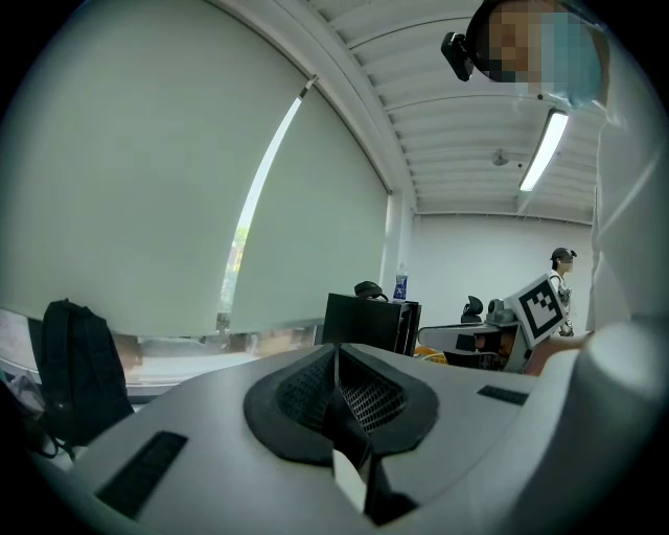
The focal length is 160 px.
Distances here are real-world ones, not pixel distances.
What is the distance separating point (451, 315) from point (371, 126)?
10.298 feet

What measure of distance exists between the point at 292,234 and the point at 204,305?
1.878ft

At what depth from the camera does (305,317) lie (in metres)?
0.987

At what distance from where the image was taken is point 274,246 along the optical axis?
785 mm

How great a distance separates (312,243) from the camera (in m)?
1.018

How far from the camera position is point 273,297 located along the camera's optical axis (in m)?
0.789

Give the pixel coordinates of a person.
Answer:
(560, 273)

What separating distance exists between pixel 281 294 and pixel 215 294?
337 millimetres

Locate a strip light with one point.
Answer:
(546,149)

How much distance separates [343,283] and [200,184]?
3.851 ft

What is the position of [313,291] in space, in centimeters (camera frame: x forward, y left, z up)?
(103.9, 16.4, -17.9)

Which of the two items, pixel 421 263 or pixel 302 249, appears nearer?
pixel 302 249

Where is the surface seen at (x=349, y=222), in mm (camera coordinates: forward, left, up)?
(1400, -110, 386)

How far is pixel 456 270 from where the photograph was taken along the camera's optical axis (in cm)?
254.6

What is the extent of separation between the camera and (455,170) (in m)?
1.928

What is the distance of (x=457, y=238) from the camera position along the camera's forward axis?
263.8cm

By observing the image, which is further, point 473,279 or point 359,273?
point 473,279

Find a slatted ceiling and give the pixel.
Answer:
[450,116]

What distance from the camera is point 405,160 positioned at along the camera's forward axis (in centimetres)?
203.5

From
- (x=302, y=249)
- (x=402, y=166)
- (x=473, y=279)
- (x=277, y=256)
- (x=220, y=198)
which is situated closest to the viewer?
(x=220, y=198)
